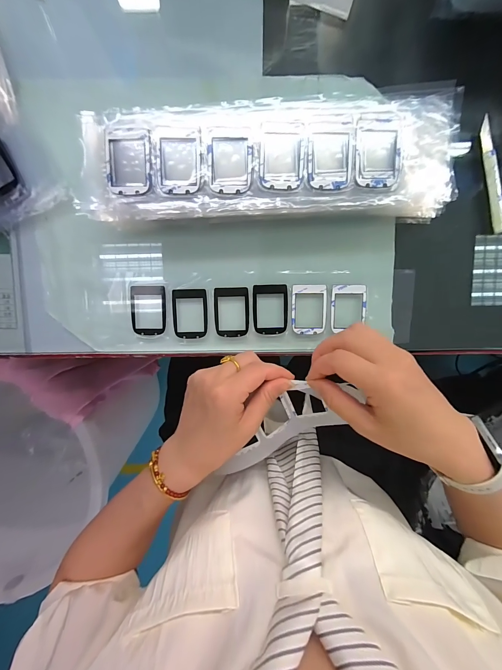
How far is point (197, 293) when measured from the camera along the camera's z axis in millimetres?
301

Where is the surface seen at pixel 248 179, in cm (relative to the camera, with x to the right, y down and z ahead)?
(-0.2, -12.9, 24.0)

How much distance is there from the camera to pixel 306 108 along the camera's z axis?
0.24 metres

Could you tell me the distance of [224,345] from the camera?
1.008ft

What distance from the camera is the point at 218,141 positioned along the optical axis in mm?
237

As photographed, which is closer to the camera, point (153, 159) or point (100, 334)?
point (153, 159)

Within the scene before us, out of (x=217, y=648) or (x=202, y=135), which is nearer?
(x=217, y=648)

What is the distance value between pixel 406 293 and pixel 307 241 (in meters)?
0.12

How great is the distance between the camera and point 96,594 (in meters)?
0.26

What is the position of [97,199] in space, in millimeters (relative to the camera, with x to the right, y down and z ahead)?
(-128, -112, 241)

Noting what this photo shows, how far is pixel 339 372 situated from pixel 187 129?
23.2 cm

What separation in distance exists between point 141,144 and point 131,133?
11 millimetres

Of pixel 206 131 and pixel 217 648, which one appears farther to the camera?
pixel 206 131

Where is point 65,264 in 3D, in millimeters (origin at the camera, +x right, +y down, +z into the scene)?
(-191, -73, 300)

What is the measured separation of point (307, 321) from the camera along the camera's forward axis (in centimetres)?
30.4

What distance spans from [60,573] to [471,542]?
1.397 feet

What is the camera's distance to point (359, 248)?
298mm

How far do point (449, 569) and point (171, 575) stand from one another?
0.21m

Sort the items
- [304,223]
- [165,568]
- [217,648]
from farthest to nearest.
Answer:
[304,223] → [165,568] → [217,648]

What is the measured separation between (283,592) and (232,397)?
13.4 centimetres

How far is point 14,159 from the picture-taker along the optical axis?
0.923ft

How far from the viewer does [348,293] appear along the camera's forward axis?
301mm

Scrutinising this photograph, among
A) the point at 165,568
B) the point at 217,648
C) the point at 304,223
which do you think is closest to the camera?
the point at 217,648
